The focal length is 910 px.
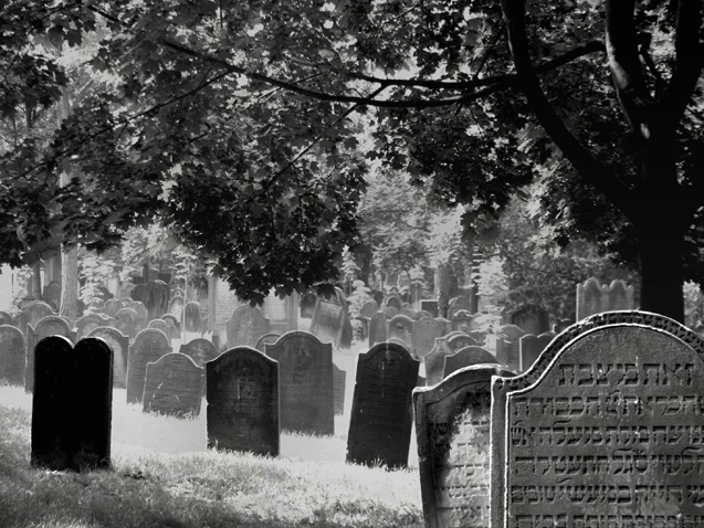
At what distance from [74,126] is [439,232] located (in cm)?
2562

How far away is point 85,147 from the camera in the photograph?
345 inches

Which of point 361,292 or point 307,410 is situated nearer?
point 307,410

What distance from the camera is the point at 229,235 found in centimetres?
938

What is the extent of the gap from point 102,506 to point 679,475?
4737mm

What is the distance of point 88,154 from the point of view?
871 centimetres

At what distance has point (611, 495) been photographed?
213 inches

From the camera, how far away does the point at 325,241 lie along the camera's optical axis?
953cm

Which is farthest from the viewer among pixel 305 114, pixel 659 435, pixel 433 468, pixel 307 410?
pixel 307 410

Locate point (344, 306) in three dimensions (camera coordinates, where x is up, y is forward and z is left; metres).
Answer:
(-1.28, 27.50, 0.23)

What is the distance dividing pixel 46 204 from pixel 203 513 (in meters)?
3.17

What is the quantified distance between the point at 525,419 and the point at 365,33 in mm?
5723

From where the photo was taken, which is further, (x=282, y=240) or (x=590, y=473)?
(x=282, y=240)

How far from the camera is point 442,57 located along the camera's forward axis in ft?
32.7

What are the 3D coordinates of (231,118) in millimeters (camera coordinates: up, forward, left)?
(1545, 9680, 1280)

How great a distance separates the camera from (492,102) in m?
9.88

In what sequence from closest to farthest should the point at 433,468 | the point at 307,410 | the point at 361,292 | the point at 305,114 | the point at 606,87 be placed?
the point at 433,468
the point at 305,114
the point at 606,87
the point at 307,410
the point at 361,292

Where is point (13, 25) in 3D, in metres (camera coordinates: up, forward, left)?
(2.03, 7.78, 2.89)

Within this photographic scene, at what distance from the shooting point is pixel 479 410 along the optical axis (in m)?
7.40

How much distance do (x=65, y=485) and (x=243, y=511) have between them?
1.68m

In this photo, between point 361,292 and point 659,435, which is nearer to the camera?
point 659,435

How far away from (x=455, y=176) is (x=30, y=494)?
509 cm

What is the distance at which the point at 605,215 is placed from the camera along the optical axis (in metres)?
10.3
